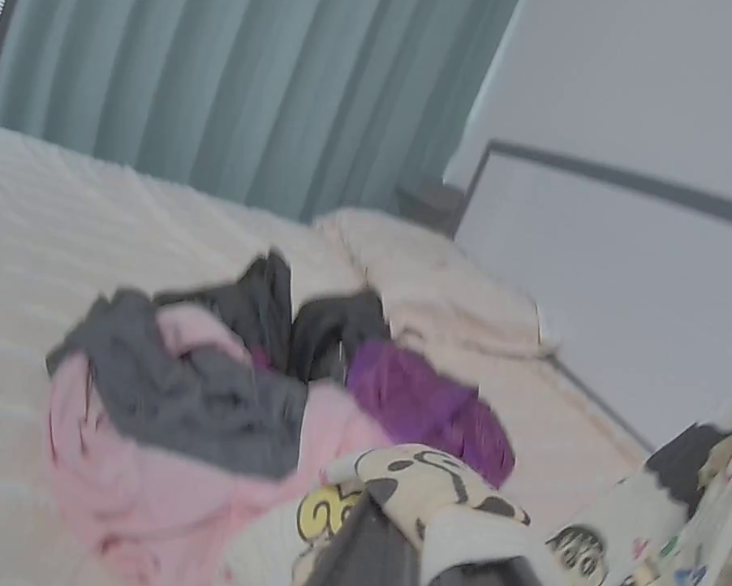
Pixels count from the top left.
the surface at (602, 24) depth (centimetres) ... 92
the surface at (163, 269) depth (centimetres) ... 65
the surface at (122, 419) depth (centimetres) ... 33
the surface at (449, 335) depth (centimetres) ... 80
